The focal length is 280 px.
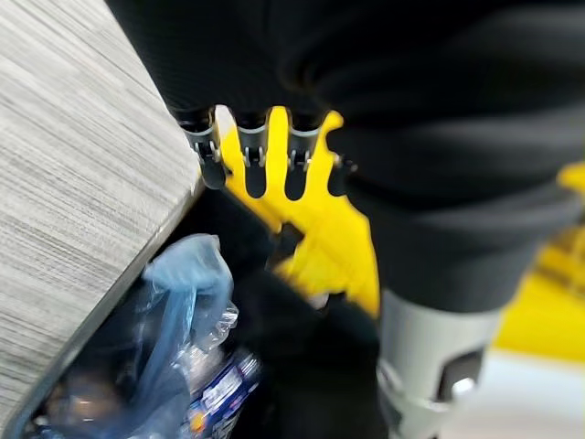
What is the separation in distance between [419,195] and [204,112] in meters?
0.084

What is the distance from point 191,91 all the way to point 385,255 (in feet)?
0.257

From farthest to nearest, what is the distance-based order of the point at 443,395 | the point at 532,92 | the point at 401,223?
the point at 443,395
the point at 401,223
the point at 532,92

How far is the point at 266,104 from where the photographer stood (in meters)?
0.093

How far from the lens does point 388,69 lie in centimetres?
5.2

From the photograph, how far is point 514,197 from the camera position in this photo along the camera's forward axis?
60mm

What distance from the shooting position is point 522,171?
56mm

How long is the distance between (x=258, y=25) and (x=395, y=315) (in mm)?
88

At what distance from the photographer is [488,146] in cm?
5.5

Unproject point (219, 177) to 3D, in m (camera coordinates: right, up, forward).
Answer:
(-0.051, 0.037, 0.184)

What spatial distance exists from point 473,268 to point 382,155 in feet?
0.117

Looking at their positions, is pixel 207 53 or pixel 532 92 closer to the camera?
pixel 532 92

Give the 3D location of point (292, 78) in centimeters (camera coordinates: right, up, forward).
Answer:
(-0.2, 3.8, 7.0)

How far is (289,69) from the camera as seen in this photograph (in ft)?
0.223

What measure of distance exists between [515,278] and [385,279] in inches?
1.26

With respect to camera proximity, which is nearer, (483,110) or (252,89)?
(483,110)

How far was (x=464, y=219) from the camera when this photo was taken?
64 mm

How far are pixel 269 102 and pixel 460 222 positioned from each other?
0.066 meters

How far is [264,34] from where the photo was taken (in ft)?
0.205

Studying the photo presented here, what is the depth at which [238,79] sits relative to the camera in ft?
0.268

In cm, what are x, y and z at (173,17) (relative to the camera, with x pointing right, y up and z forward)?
(-3.0, 5.1, 6.8)

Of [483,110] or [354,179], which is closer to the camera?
[483,110]

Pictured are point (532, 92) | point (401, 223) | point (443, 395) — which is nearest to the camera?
point (532, 92)
